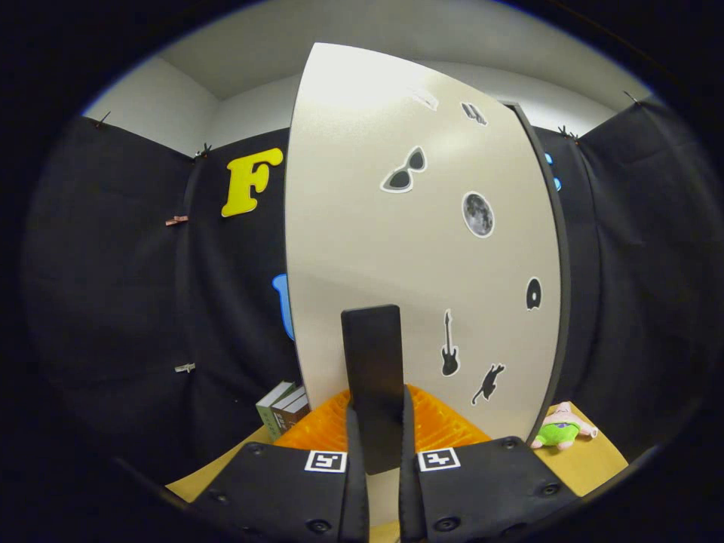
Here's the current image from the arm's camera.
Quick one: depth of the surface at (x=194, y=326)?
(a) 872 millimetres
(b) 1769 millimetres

(a) 872 millimetres

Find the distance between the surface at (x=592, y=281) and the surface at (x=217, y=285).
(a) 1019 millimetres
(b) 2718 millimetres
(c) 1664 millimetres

(c) 1664 millimetres

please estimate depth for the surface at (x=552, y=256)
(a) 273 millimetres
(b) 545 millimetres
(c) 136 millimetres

(a) 273 millimetres

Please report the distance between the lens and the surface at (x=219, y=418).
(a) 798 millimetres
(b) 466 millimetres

(a) 798 millimetres

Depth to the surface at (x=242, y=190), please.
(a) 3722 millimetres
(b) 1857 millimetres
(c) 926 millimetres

(c) 926 millimetres

